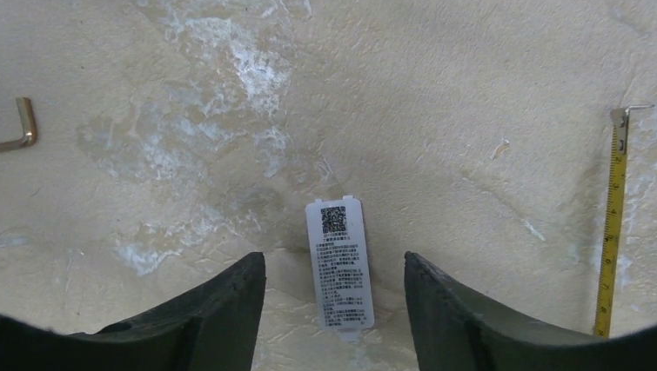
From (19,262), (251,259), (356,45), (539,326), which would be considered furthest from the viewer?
(19,262)

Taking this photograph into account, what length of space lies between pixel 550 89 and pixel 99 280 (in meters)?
0.218

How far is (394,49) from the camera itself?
5.94 inches

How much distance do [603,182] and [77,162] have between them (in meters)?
0.227

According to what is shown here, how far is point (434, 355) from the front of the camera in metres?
0.099

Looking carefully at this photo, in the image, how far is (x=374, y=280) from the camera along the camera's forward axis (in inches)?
6.49

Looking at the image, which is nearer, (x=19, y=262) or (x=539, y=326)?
(x=539, y=326)

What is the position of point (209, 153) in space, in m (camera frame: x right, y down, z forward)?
(-0.052, -0.014, 0.167)

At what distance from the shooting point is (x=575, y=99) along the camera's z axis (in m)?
0.144

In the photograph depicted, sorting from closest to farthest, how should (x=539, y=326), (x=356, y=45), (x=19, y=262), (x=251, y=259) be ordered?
(x=539, y=326), (x=251, y=259), (x=356, y=45), (x=19, y=262)

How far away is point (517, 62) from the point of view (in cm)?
14.5

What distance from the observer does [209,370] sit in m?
0.084

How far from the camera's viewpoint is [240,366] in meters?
0.110

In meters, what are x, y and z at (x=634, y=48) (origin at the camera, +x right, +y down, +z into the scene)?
(0.115, -0.052, 0.139)

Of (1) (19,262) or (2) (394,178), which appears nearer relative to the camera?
(2) (394,178)

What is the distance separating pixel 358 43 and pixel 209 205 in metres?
0.095

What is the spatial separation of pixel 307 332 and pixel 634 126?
16.0cm

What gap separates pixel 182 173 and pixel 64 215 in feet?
0.210

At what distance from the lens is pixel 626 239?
5.82 inches

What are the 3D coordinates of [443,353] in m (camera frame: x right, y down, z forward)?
(0.028, 0.042, 0.091)

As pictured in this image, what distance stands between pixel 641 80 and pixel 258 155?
0.154 m

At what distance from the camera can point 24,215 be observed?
184mm
